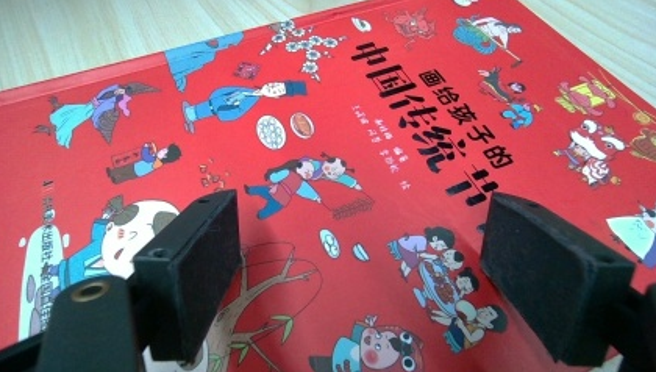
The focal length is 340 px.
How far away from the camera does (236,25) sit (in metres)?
0.179

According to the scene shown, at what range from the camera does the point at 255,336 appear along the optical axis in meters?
0.092

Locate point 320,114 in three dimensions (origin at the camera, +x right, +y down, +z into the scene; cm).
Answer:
(-0.3, -2.8, 13.3)

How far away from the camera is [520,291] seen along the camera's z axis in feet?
0.246

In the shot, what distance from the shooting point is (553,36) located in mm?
159

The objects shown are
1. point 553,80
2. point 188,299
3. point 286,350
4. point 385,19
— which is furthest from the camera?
point 385,19

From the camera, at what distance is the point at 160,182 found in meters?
0.118

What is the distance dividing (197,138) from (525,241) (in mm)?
111

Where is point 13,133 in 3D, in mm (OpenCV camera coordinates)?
(-121, -20, 129)

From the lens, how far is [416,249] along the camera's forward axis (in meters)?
0.105

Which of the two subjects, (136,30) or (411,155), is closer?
(411,155)

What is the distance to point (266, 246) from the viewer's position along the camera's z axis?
105 mm

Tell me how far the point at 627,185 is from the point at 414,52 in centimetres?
9.5

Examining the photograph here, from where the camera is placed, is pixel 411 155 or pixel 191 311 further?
pixel 411 155

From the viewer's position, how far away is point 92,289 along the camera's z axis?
0.056m

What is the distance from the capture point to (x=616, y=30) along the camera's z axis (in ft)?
0.587

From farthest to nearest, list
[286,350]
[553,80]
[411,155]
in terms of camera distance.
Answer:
[553,80]
[411,155]
[286,350]

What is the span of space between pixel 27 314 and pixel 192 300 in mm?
67

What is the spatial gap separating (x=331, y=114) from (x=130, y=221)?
0.080 m

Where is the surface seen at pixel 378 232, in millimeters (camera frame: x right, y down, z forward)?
(16, 15, 108)

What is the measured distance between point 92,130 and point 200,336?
0.103m

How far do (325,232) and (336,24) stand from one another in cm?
10.9
